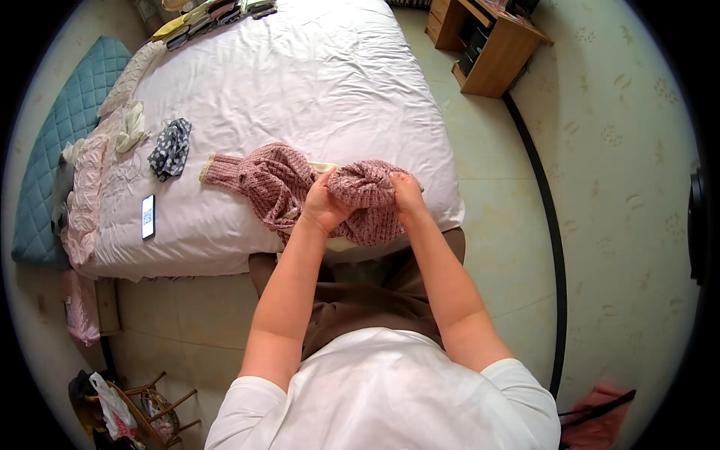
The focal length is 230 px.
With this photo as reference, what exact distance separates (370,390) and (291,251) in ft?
0.80

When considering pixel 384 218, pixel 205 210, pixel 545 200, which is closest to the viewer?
pixel 384 218

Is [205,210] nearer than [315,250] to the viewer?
No

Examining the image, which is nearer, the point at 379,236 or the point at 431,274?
the point at 431,274

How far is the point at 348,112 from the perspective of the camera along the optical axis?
664mm

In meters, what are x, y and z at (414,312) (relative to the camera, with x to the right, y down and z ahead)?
(0.146, 0.204, 0.514)

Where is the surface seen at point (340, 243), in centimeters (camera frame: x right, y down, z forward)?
(-3.4, 4.3, 60.1)

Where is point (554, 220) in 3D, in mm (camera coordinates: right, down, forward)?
(1298, -43, 1077)

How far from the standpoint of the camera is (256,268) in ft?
2.07

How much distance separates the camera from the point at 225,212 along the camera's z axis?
59.6 cm

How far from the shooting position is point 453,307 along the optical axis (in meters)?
0.35

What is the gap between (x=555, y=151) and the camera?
3.326 ft

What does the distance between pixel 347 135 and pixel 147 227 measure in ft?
2.50

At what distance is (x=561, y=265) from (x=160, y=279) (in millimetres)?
2504

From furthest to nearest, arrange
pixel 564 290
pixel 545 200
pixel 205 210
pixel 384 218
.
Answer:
pixel 545 200 → pixel 564 290 → pixel 205 210 → pixel 384 218

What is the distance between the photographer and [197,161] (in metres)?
0.63

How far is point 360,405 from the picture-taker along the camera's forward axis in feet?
0.64

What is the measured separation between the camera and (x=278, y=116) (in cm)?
66.6

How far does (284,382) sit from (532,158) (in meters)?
1.81

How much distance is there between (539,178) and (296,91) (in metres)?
1.55

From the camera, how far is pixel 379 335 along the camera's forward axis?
0.38m

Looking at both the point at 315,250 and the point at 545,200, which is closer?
the point at 315,250

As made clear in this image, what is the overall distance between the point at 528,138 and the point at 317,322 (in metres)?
1.75
